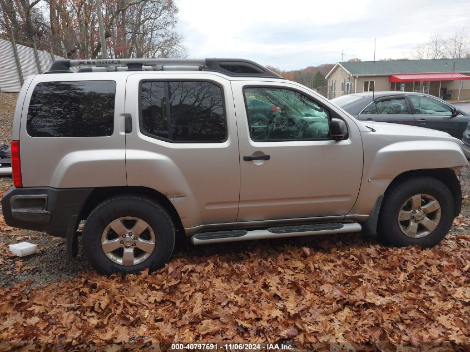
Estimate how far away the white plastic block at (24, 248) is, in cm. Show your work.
Opposite edges: (10, 251), (36, 245)
True size ~ 31.2 cm
Apparent size = sqrt((36 - 10)**2 + (251 - 245)**2) = 27 px
Focal length ~ 350 px
Depth = focal length * true size / apparent size = 350 * 31.2 / 27 = 404.4 cm
